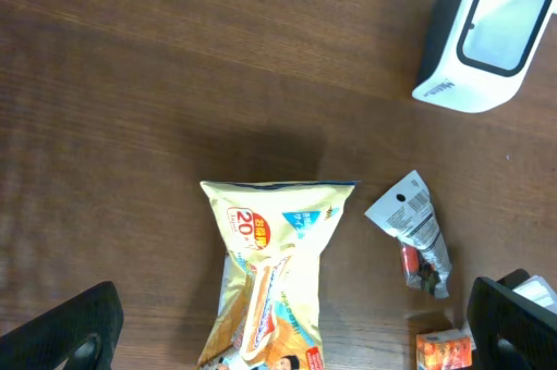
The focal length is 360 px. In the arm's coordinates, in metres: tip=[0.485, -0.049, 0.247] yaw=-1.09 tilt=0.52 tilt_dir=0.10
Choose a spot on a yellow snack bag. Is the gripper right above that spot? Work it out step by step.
Yellow snack bag: pixel (278, 217)
Going straight down, the gripper lands at: (247, 223)
Error right in the picture ≈ 0.025 m
Error up in the picture ≈ 0.004 m
Picture right, in the arm's axes = (cos(yaw), sin(yaw)) = (cos(-1.09), sin(-1.09)) = (0.462, -0.887)
Picture up, in the arm's axes = (-sin(yaw), cos(yaw)) = (0.887, 0.462)
Move = error right · picture right + error up · picture up = 0.025 · (0.462, -0.887) + 0.004 · (0.887, 0.462) = (0.015, -0.020) m
New position = tip + move = (0.485, -0.049) + (0.015, -0.020) = (0.500, -0.069) m
Distance to move = √(0.015² + (-0.020)²) = 0.025 m
Lined up (within 0.02 m)? 0.025 ≥ 0.02, so no
